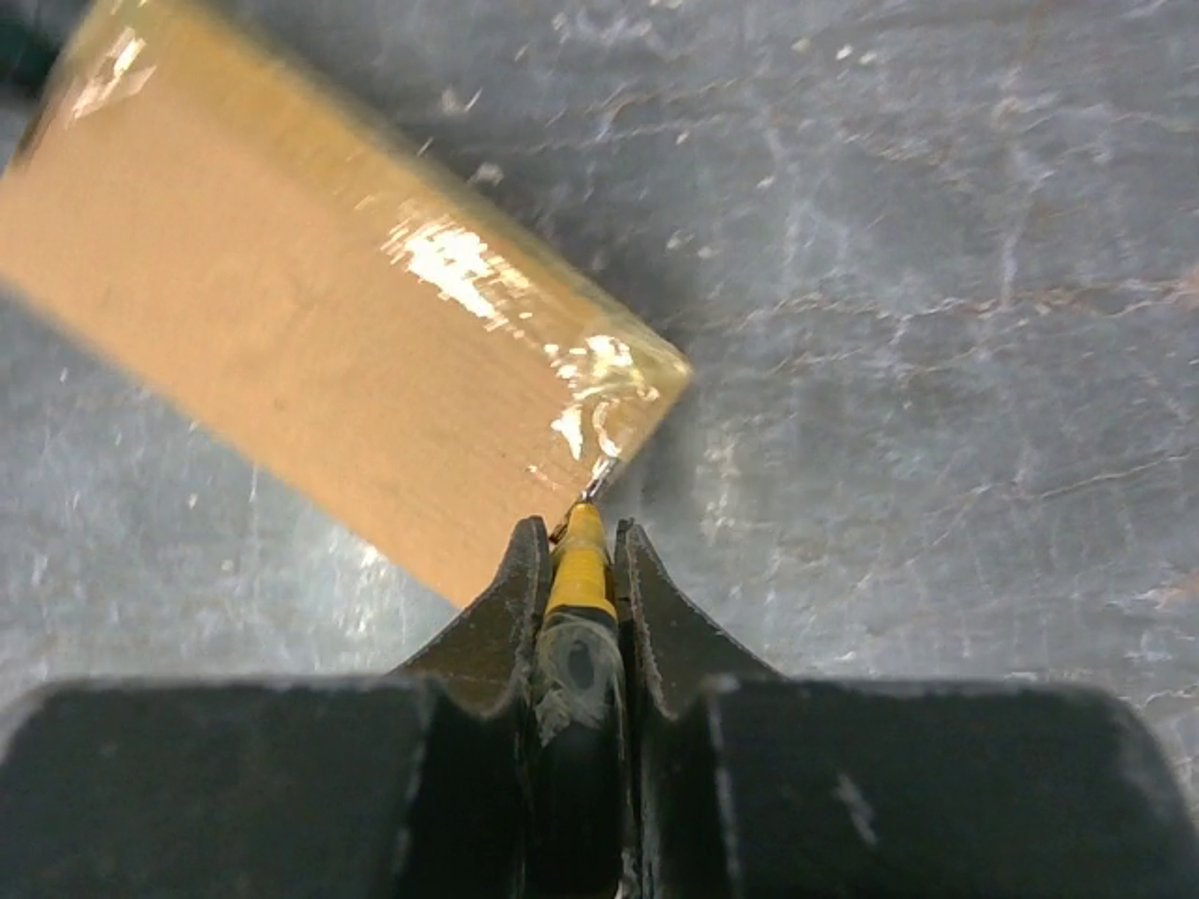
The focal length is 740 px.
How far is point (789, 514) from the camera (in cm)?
24.8
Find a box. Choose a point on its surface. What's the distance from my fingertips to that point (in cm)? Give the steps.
Where the fingertips would meet: at (585, 540), depth ≈ 14.9 cm
Box: at (214, 220), depth ≈ 19.9 cm
Forward = object depth − fingertip depth = 19.9 − 14.9 = 5.0 cm
Right of the fingertips ≈ -10.2 cm
Down from the fingertips ≈ -8.1 cm
Straight-line distance = √(forward² + right² + down²) = √(5.0² + (-10.2)² + (-8.1)²) = 14.0 cm
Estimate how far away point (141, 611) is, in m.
0.268
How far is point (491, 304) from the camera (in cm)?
19.8
